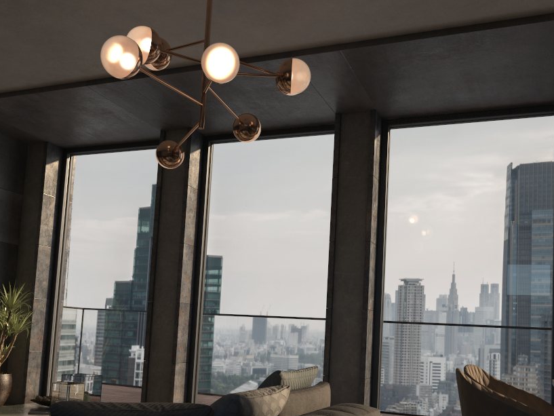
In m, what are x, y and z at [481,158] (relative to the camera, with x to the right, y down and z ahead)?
(1.80, -0.43, 5.40)

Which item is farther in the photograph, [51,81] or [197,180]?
[197,180]

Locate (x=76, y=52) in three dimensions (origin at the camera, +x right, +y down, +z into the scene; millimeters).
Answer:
(-1579, -1209, 4872)

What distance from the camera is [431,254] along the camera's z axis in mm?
5371

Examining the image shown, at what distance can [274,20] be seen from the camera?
4239 mm

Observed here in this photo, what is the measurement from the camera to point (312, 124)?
602 cm

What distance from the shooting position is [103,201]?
272 inches

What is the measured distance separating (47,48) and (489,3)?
324 centimetres

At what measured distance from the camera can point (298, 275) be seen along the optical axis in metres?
5.81

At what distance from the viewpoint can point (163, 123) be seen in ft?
20.4

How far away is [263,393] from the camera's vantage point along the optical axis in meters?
2.24

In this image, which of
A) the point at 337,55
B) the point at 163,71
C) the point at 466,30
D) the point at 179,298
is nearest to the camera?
the point at 466,30

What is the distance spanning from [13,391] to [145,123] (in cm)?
336

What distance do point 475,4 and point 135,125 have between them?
3614 millimetres

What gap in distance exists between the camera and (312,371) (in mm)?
3076

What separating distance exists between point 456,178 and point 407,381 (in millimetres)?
1867

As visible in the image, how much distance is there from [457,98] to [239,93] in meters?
1.85

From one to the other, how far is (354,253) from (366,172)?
0.74m

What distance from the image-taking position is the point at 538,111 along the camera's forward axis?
5.26m

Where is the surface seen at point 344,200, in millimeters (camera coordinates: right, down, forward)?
(611, -63, 5513)

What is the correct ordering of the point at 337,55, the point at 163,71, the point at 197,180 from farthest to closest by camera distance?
the point at 197,180 → the point at 163,71 → the point at 337,55

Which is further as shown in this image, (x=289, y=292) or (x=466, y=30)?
(x=289, y=292)

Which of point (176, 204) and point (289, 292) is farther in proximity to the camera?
point (176, 204)
